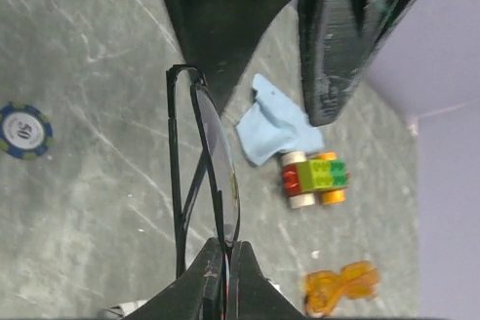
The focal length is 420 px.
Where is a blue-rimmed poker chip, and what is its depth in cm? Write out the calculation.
Pixel: (22, 130)
Endpoints: (3, 149), (41, 112)
Span in the image = √((41 − 3)² + (149 − 112)²) = 53 px
Physical span ≈ 3.8 cm
Distance = focal length × physical span / span in the image = 420 × 3.8 / 53 = 30.1 cm
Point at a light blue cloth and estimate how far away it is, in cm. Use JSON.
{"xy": [275, 130], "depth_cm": 49.4}
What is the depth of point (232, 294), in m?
0.096
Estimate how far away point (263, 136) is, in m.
0.478
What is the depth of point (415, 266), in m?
0.684
